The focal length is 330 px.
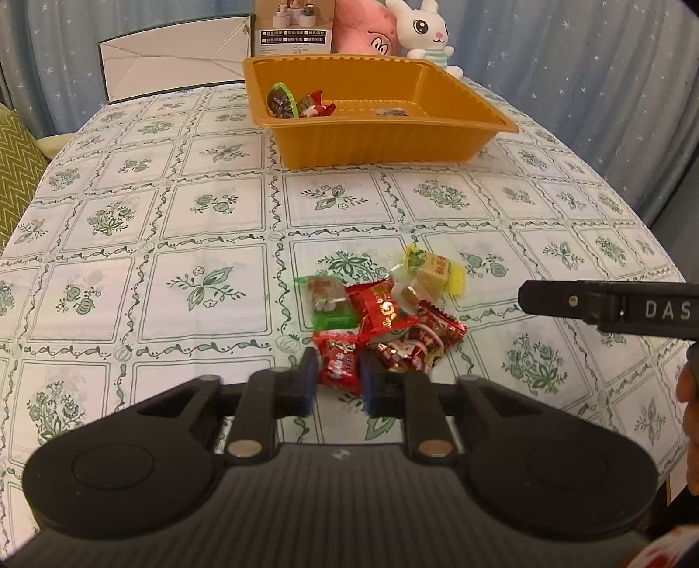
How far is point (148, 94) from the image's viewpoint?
423 mm

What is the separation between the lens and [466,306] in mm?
208

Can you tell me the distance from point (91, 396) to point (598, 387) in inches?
13.01

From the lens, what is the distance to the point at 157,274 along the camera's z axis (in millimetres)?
200

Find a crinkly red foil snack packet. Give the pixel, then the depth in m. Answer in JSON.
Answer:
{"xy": [340, 365], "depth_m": 0.143}

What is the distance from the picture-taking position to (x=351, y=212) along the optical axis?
0.259m

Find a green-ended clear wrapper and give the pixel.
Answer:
(329, 303)

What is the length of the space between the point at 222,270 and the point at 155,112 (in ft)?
1.125

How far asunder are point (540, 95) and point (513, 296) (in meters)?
0.876

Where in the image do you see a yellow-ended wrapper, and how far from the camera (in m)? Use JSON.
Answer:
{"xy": [433, 271], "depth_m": 0.208}

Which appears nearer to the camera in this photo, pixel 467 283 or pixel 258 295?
pixel 258 295

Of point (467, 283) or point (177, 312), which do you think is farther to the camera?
point (467, 283)

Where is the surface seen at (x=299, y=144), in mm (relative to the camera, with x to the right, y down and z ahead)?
(-36, -112, 259)

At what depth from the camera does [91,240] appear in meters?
0.212

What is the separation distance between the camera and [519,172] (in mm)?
350

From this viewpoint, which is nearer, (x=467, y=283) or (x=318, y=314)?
(x=318, y=314)

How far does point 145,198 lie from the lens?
0.251 metres

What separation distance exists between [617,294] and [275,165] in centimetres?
28.8

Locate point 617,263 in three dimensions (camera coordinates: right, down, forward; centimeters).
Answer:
(30.0, -1.4, 26.0)

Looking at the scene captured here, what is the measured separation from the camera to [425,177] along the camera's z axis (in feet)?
1.000

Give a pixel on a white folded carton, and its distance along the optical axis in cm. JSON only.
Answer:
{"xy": [175, 61], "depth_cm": 39.9}

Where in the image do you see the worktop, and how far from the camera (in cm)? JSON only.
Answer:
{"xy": [184, 245], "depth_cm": 21.9}

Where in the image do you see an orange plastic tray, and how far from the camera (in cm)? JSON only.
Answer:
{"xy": [376, 144], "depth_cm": 28.3}
